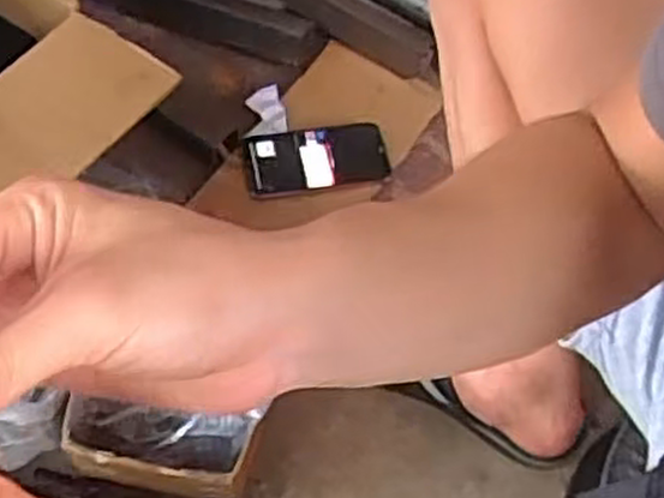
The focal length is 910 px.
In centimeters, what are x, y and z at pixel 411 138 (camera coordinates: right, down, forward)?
(8.1, -11.4, 94.4)

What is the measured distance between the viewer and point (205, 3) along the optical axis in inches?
39.03

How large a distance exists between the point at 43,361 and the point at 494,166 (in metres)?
0.225

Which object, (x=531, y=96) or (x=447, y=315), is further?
(x=531, y=96)

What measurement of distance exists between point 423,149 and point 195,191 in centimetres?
23.7

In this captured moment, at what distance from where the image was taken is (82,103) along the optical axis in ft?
2.491

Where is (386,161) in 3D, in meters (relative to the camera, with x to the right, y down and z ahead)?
(0.055, -0.089, 0.935)

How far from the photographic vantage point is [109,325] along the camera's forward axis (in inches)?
9.89

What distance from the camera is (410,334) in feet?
1.077

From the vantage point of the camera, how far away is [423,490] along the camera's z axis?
2.574ft

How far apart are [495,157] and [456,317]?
96 millimetres

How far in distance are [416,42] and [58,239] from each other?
2.511 ft

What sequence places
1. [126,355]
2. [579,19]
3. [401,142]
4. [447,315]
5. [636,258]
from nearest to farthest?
[126,355] → [447,315] → [636,258] → [579,19] → [401,142]

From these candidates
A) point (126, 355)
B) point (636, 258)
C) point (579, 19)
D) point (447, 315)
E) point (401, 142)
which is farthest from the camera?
point (401, 142)

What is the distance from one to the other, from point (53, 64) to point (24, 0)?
0.470 feet

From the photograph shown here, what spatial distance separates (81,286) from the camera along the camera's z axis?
250 millimetres

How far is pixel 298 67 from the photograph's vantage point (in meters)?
0.970

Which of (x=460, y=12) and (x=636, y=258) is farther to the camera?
(x=460, y=12)

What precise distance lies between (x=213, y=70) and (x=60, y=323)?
2.453ft

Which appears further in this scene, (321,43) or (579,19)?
(321,43)

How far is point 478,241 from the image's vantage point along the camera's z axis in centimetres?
35.9

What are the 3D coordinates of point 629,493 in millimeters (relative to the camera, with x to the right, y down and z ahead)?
(188, 155, 597)

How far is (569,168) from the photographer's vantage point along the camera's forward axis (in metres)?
0.401
